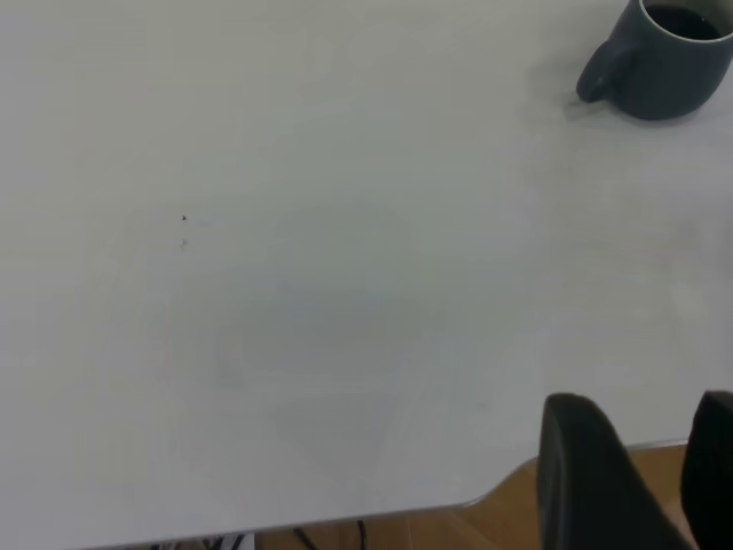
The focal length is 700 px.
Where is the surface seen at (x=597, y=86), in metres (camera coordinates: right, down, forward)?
(0.174, -0.154, 0.552)

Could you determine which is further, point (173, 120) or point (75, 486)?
point (173, 120)

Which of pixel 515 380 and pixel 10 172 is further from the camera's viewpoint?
pixel 10 172

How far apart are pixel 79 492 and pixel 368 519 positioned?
0.603 feet

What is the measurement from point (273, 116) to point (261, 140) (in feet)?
0.084

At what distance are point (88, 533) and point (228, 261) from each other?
0.202 meters

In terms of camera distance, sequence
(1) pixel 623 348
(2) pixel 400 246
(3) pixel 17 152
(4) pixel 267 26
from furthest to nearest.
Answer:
(4) pixel 267 26, (3) pixel 17 152, (2) pixel 400 246, (1) pixel 623 348

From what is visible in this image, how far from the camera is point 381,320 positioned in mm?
499

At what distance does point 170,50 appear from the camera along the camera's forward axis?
611 millimetres

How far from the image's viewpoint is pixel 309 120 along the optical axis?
1.897 ft

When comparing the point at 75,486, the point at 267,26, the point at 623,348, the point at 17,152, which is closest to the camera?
the point at 75,486

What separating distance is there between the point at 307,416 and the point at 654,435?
0.228m

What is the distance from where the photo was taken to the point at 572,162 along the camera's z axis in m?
0.558

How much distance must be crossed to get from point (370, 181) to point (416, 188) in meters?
0.036

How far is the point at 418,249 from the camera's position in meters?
0.524

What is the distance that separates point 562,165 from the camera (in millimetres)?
557

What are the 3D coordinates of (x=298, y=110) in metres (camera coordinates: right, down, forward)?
(-0.063, -0.143, 0.582)

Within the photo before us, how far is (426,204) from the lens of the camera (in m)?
0.541

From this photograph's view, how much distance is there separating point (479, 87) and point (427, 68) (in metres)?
0.048

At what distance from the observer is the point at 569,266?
1.695ft

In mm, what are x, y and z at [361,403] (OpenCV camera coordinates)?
(-9, 81, 473)

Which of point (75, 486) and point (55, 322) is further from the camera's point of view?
point (55, 322)

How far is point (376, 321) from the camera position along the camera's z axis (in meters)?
0.499
